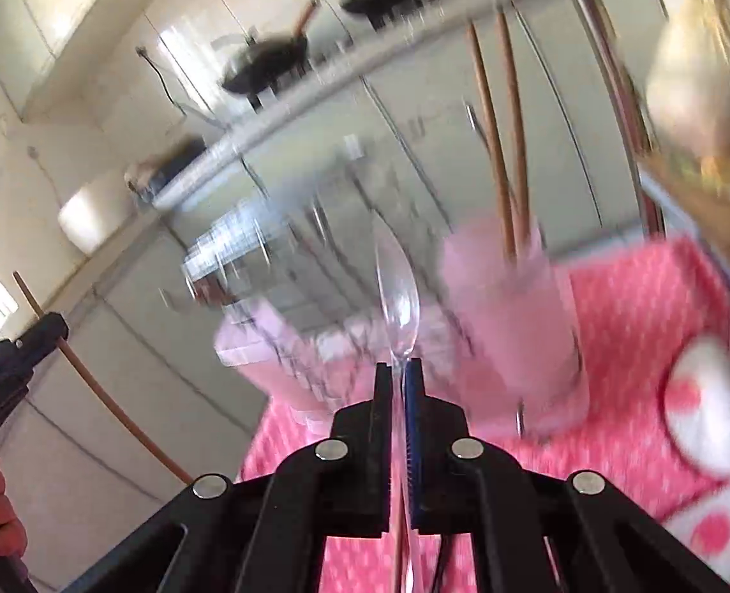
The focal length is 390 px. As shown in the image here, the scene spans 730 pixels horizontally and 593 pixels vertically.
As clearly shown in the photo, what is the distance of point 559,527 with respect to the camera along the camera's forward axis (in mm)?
63

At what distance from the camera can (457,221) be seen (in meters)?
1.026

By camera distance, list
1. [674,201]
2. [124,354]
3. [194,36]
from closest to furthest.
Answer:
[674,201] < [124,354] < [194,36]

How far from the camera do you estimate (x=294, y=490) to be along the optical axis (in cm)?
6.9

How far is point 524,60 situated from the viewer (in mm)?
722

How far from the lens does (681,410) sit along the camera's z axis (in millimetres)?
208

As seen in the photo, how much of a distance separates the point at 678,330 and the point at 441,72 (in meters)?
0.770

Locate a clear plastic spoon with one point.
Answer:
(397, 291)

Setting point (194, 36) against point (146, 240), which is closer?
point (146, 240)

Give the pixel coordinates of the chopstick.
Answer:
(103,397)

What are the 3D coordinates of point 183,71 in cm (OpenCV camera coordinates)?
(-79.7, -93.1, 134.4)

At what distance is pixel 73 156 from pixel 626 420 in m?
2.064

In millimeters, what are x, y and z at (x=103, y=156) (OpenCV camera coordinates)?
(-1311, -655, 1539)

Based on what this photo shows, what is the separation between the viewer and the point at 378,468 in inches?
3.22

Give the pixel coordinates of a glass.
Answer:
(513, 323)

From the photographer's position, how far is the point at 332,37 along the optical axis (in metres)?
1.221

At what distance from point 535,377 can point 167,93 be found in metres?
1.798

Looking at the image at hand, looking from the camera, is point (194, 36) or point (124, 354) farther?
point (194, 36)

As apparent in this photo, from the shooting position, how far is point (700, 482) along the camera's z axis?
0.162m

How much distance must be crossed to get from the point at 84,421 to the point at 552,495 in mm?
998
